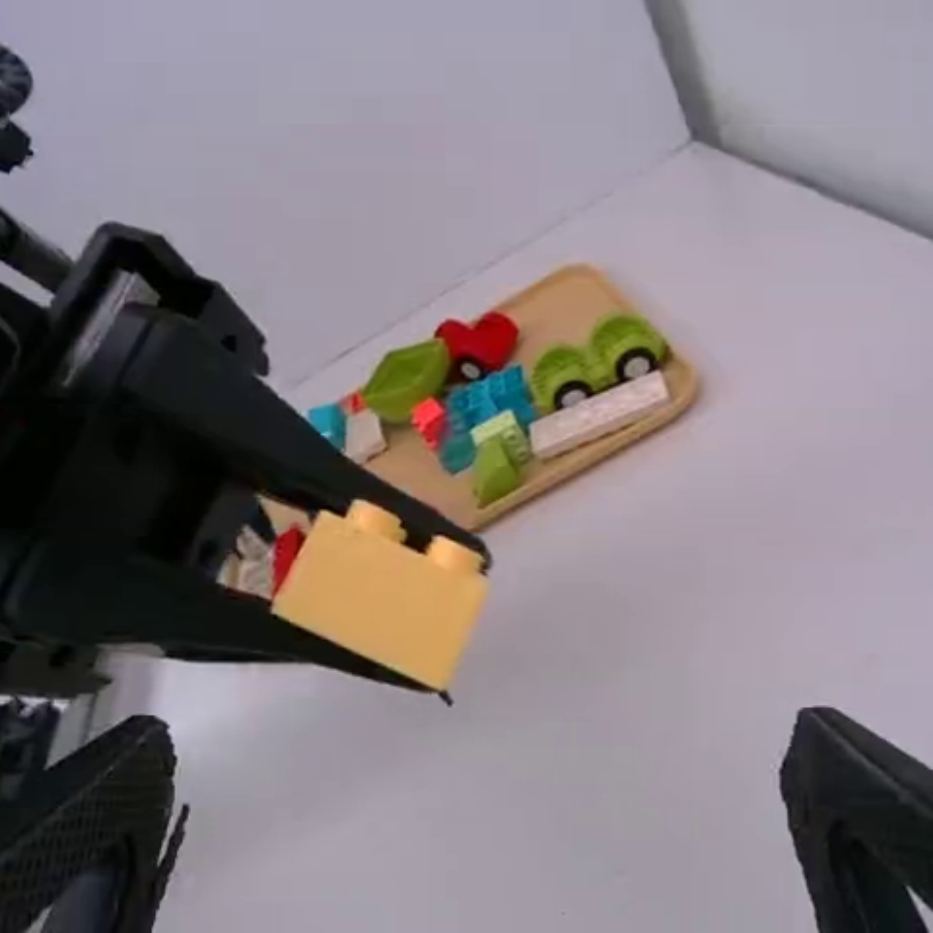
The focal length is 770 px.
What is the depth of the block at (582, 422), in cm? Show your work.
Physical span ≈ 9.8 cm
Edges: (531, 444), (668, 387)
Span in the image = √((668 − 531)² + (444 − 387)²) = 148 px
Distance = focal length × physical span ÷ span in the image = 770 × 9.8 ÷ 148 = 51.0 cm
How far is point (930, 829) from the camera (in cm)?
6.5
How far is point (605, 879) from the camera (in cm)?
31.1
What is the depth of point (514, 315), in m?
0.69
